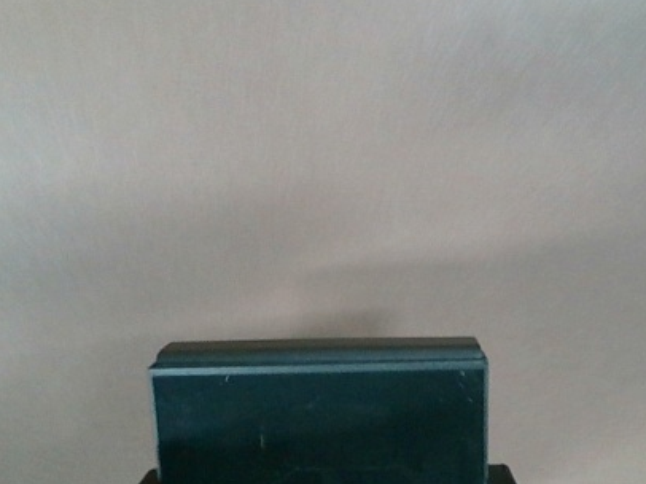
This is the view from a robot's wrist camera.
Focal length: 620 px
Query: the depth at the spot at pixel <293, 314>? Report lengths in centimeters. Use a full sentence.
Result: The camera is separated from the spot at pixel <293, 314> by 20.0 cm.
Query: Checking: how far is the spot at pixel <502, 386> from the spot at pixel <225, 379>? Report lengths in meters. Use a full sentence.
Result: The actual distance between the spot at pixel <502, 386> and the spot at pixel <225, 379> is close to 0.113 m.
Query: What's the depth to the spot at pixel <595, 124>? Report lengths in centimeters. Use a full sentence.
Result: The spot at pixel <595, 124> appears at a camera distance of 18.7 cm.
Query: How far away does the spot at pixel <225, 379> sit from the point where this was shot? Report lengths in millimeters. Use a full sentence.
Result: From the lens, the spot at pixel <225, 379> is about 129 mm away.
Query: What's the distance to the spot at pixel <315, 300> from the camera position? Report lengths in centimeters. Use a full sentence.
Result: The spot at pixel <315, 300> lies at roughly 19.9 cm from the camera.
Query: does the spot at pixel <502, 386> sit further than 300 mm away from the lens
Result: Nope.
